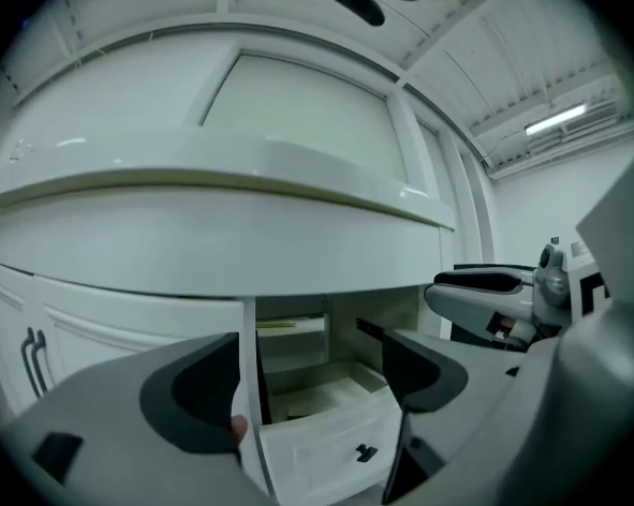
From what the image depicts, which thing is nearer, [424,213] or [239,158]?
[239,158]

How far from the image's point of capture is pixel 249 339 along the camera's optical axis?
126 mm

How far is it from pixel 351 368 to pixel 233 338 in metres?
0.409

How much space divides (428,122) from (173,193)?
8.874 ft

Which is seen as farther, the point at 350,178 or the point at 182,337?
the point at 350,178

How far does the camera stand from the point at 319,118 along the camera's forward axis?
94.5 cm

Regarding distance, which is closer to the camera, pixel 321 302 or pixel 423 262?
pixel 423 262

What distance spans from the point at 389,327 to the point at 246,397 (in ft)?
1.000

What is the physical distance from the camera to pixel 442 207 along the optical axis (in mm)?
241

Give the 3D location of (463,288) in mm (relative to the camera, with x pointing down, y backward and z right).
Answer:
(29, -103, 119)

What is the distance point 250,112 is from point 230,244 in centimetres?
112.2

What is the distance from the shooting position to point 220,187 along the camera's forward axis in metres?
0.118

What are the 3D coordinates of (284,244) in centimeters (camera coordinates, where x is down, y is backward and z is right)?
(-0.7, -13.6, -2.7)

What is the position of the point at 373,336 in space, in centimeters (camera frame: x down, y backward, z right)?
(20.0, -35.3, 13.6)

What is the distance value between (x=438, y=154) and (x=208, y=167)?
2.422 m

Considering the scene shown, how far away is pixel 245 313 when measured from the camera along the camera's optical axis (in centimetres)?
12.6

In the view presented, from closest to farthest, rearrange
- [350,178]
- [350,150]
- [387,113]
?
1. [350,178]
2. [350,150]
3. [387,113]

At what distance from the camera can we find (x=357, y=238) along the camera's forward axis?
0.541 ft

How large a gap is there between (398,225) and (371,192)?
0.060m

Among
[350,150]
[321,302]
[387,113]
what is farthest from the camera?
[387,113]

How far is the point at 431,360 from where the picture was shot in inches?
2.40

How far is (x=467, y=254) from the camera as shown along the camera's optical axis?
1.461 metres

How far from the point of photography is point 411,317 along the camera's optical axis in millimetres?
272
